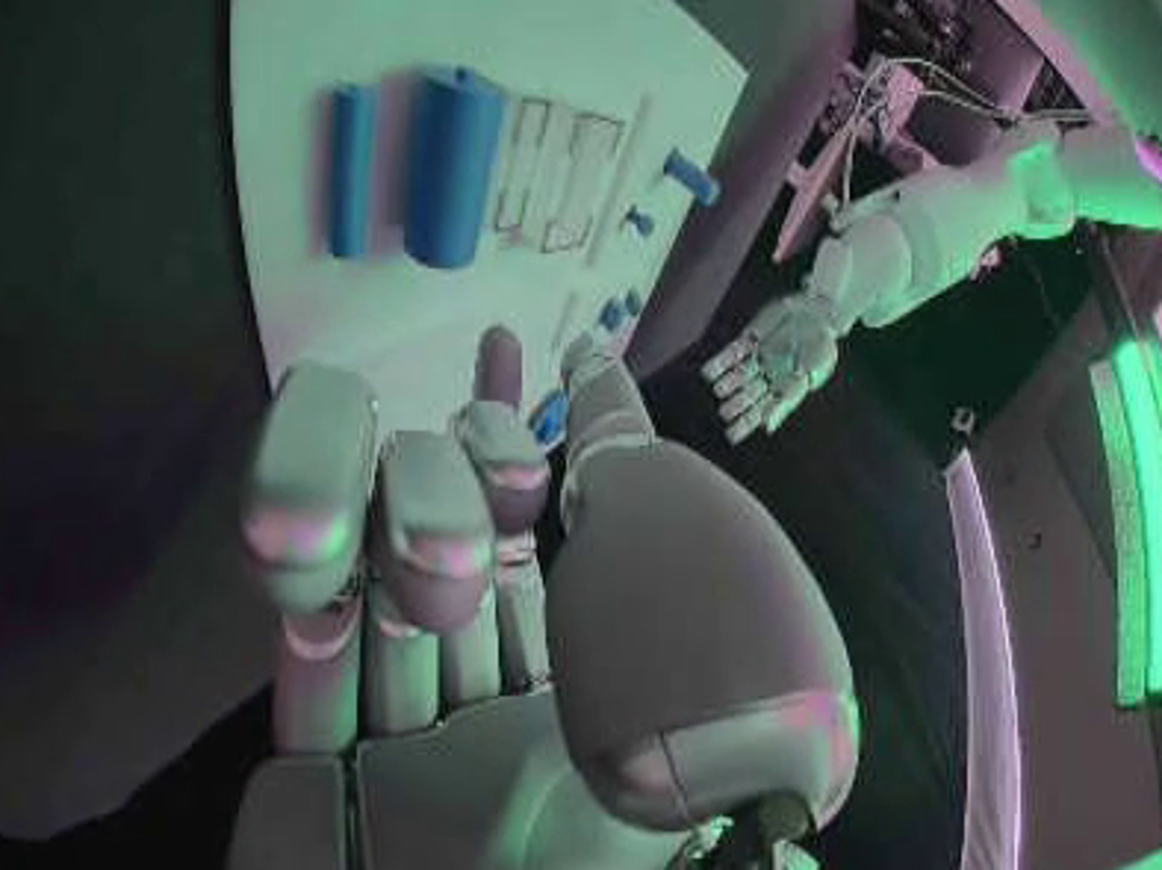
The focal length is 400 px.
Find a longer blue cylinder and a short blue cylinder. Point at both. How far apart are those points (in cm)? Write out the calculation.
Longer blue cylinder: at (458, 113), depth ≈ 11.2 cm
Short blue cylinder: at (355, 107), depth ≈ 9.8 cm
Offset across the image ≈ 3.1 cm
Depth offset = 11.2 − 9.8 = 1.4 cm
Total distance = √(offset across the image² + depth offset²) = √(3.1² + 1.4²) = 3.4 cm
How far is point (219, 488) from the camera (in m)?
0.151
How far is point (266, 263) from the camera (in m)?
0.116
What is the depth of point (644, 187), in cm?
27.6
